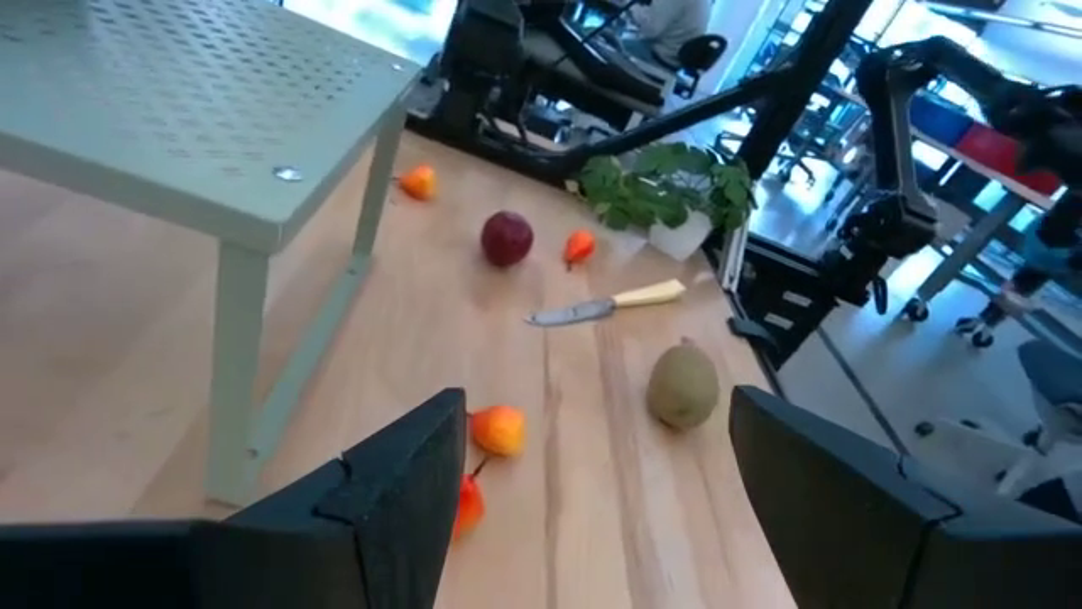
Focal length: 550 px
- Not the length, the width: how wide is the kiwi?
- Approximately 6 centimetres
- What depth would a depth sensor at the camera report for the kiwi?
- Approximately 39 centimetres
